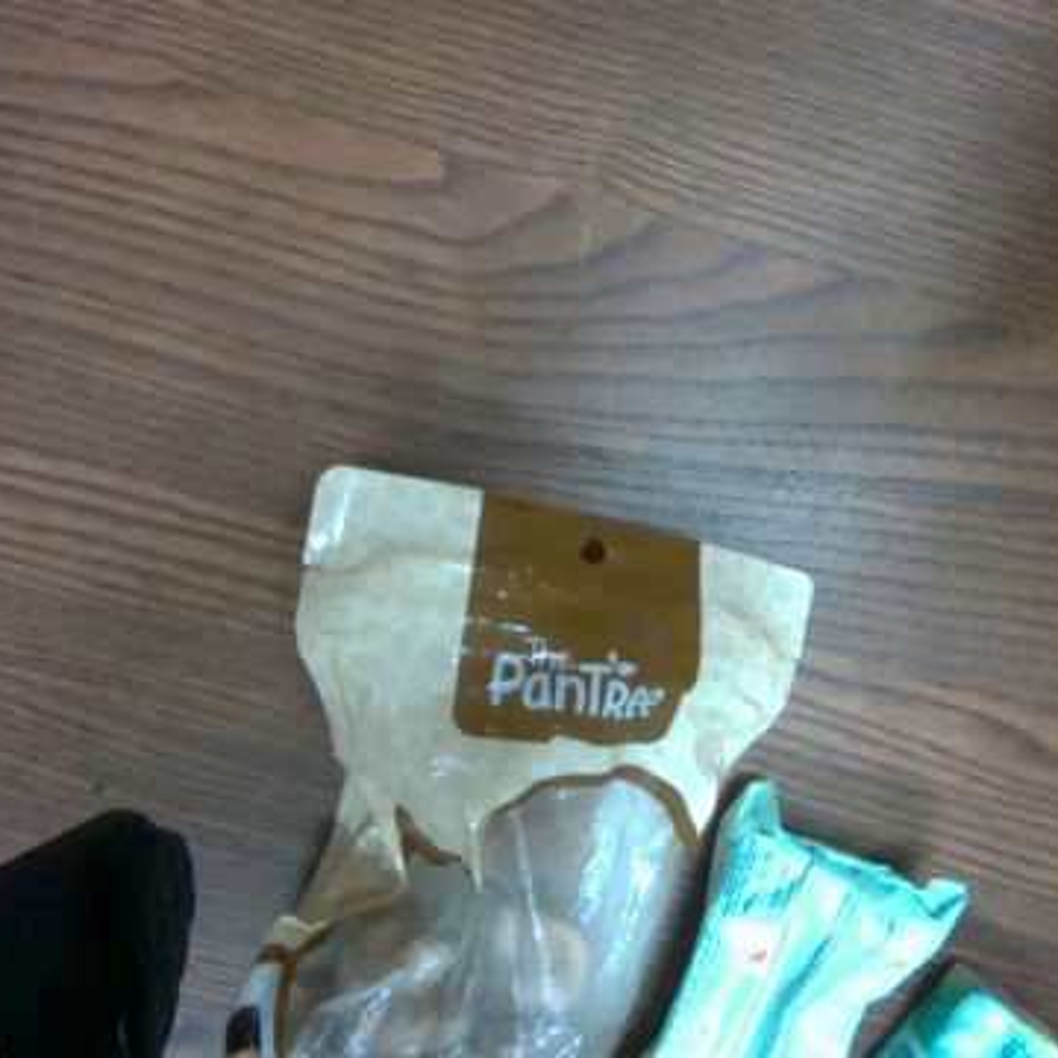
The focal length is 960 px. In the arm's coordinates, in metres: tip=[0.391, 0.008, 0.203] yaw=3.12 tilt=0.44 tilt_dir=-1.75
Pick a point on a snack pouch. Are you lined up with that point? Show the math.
Snack pouch: pixel (551, 650)
Going straight down, the gripper lands at: (581, 647)
Error right in the image ~ -0.008 m
Error up in the image ~ -0.001 m
Image right, in the arm's axes = (cos(yaw), sin(yaw)) = (cos(3.12), sin(3.12)) = (-1.000, 0.022)
Image up, in the arm's axes = (-sin(yaw), cos(yaw)) = (-0.022, -1.000)
Move = error right * image right + error up * image up = -0.008 * (-1.000, 0.022) + (-0.001) * (-0.022, -1.000) = (0.008, 0.001) m
New position = tip + move = (0.391, 0.008) + (0.008, 0.001) = (0.399, 0.009) m
Distance to move = sqrt(0.008**2 + 0.001**2) = 0.008 m
Lined up (within 0.02 m)? 0.008 < 0.02, so yes
